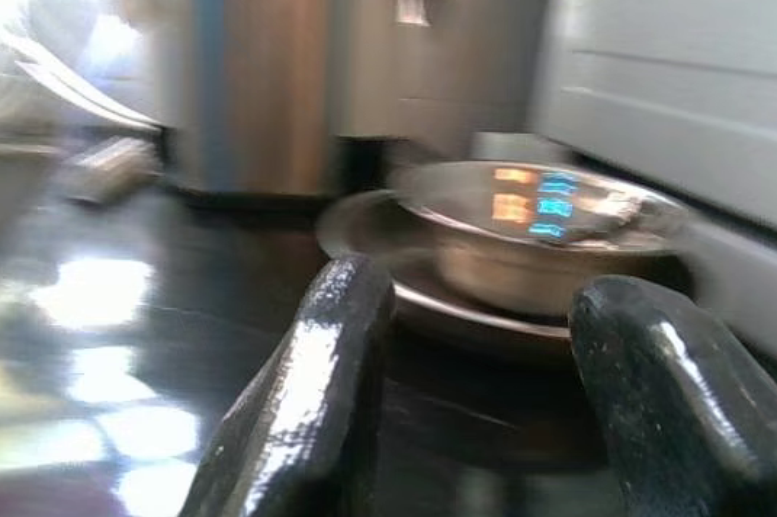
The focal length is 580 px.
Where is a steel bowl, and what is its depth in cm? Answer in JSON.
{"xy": [498, 204], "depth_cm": 33.4}
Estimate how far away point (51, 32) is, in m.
0.524
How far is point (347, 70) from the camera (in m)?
0.398
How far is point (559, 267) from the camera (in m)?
0.253
